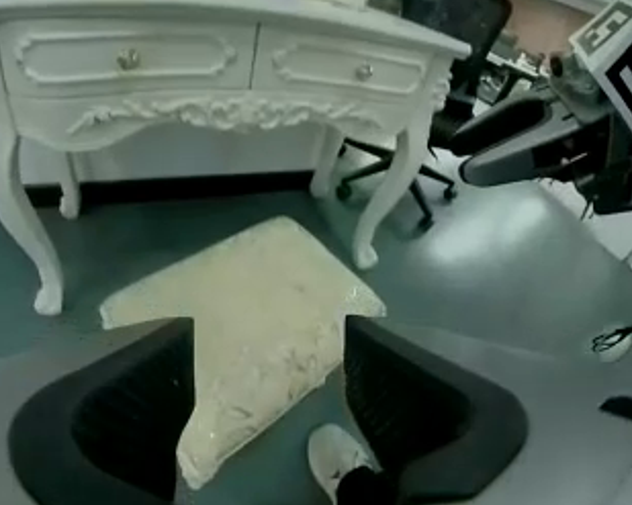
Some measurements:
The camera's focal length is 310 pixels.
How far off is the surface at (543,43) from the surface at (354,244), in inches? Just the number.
250.0
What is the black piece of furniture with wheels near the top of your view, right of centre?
an office chair
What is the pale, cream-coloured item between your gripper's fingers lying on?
the floor
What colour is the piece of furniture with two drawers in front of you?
The piece of furniture with two drawers is white.
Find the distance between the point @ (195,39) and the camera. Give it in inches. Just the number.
14.3
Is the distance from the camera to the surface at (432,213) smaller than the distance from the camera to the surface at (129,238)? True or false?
false
